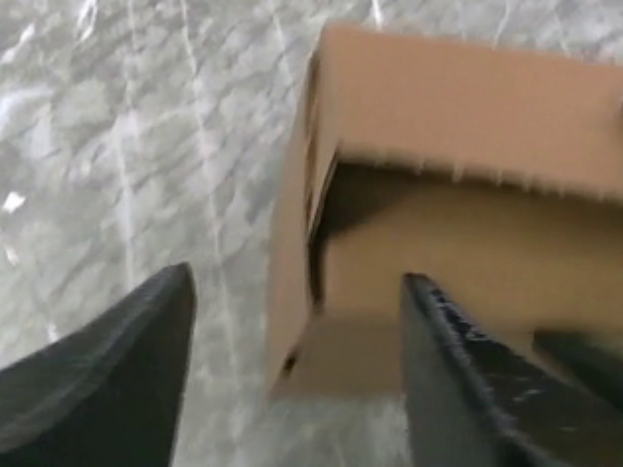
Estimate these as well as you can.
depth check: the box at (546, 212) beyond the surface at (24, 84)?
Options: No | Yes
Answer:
No
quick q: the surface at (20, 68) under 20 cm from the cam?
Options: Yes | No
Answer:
No
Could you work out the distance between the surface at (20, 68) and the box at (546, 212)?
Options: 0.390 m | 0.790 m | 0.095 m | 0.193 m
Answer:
0.193 m
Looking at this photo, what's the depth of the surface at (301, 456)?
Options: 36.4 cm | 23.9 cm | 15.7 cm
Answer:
23.9 cm
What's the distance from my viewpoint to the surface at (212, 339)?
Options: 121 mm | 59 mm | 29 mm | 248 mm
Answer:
248 mm
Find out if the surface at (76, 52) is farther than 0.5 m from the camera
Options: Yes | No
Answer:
No
